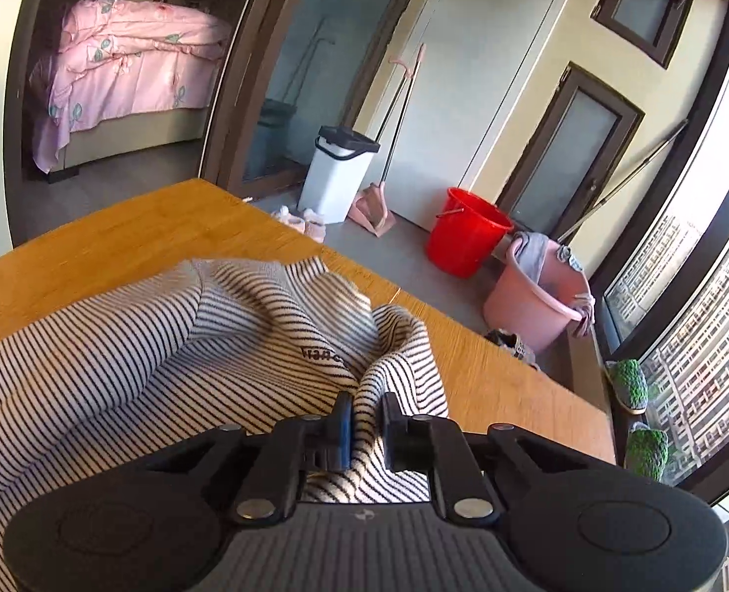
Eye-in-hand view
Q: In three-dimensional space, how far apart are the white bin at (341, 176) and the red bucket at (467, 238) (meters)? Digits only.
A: 0.60
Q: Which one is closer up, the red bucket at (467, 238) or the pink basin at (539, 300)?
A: pink basin
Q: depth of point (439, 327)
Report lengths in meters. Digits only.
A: 0.33
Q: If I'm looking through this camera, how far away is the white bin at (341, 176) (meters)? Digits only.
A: 1.42
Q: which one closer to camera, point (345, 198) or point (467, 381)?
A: point (467, 381)
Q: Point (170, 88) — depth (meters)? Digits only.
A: 1.25
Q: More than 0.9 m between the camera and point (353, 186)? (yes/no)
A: Yes
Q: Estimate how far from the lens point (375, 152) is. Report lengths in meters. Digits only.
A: 1.45
